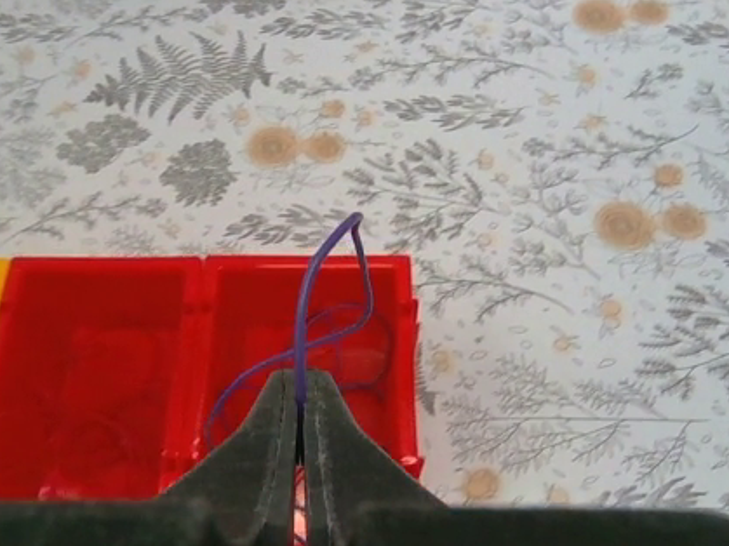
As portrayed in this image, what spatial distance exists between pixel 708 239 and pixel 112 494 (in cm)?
42.7

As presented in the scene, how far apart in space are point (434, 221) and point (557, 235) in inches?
3.35

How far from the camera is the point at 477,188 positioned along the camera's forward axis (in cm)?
50.7

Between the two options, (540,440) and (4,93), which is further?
(4,93)

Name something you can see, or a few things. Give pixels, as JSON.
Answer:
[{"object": "purple wire", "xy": [301, 336]}]

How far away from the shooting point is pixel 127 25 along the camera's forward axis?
59.8 centimetres

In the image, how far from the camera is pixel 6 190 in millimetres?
517

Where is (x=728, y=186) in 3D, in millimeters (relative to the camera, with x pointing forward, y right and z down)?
(503, 255, -60)

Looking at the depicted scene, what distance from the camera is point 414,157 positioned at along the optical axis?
521 mm

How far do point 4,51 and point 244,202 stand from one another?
0.28 m

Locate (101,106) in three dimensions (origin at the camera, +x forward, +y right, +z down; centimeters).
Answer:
(55.4, -21.8, -13.8)

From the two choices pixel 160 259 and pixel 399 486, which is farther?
pixel 160 259

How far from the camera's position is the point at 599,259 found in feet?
1.56

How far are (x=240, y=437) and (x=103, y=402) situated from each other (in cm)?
36.7

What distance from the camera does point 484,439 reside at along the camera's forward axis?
42.1 cm

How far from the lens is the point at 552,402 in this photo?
43.1 centimetres

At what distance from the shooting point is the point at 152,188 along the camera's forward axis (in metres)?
0.51

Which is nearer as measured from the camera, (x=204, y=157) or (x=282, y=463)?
(x=282, y=463)
